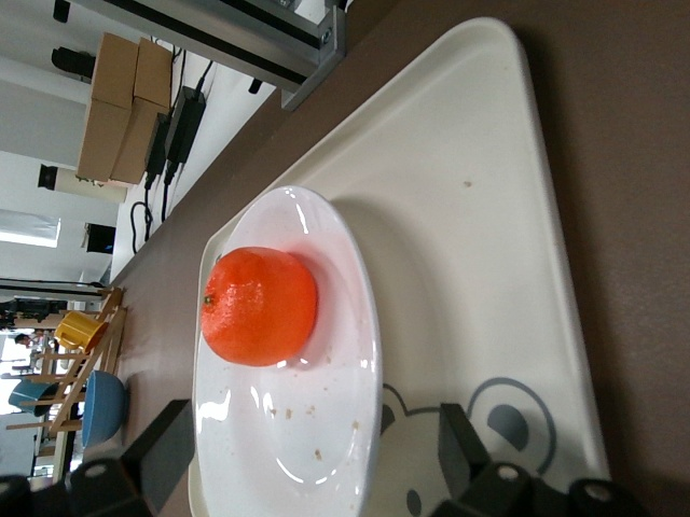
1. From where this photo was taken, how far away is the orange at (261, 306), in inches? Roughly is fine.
9
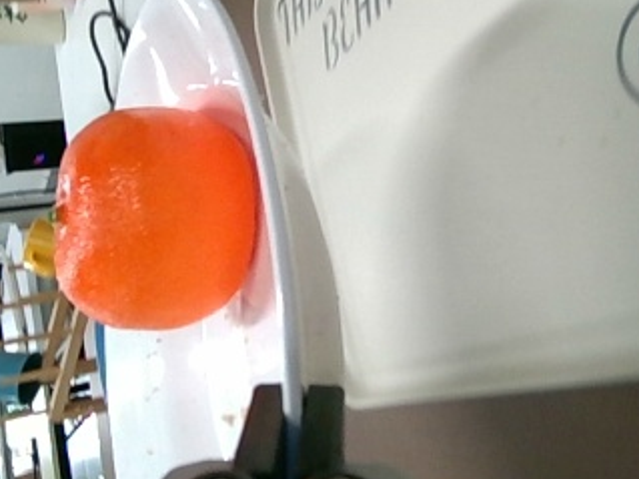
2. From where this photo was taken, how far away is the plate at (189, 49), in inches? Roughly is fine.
9
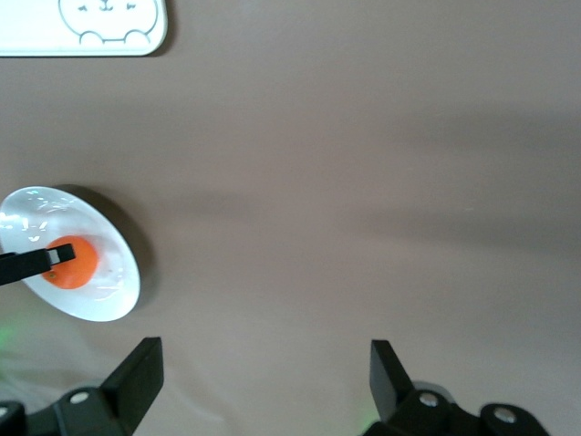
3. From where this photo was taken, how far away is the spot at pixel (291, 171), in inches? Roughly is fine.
16
